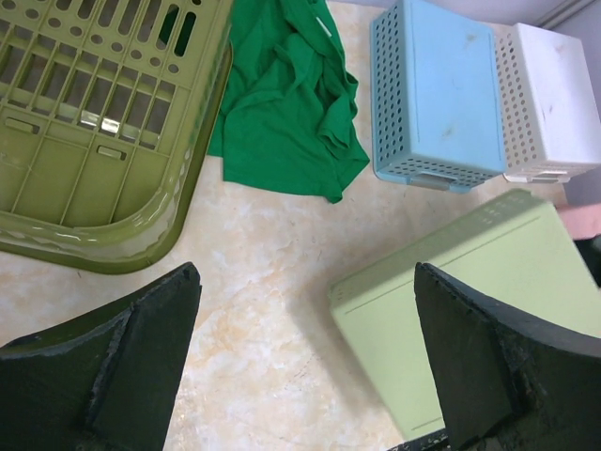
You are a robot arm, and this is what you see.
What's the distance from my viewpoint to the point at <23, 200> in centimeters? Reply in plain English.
It's roughly 27.0 cm from the lens.
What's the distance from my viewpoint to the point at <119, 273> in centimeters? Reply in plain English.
It's roughly 41.7 cm from the lens.
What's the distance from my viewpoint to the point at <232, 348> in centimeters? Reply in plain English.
It's roughly 45.4 cm from the lens.
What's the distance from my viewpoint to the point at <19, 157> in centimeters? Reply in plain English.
It's roughly 27.1 cm from the lens.
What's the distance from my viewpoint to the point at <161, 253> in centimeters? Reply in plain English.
It's roughly 43.1 cm from the lens.
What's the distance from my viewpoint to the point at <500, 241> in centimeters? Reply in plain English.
It's roughly 37.9 cm from the lens.
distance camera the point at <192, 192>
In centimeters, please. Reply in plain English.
The point at <192, 192> sits about 44.6 cm away.
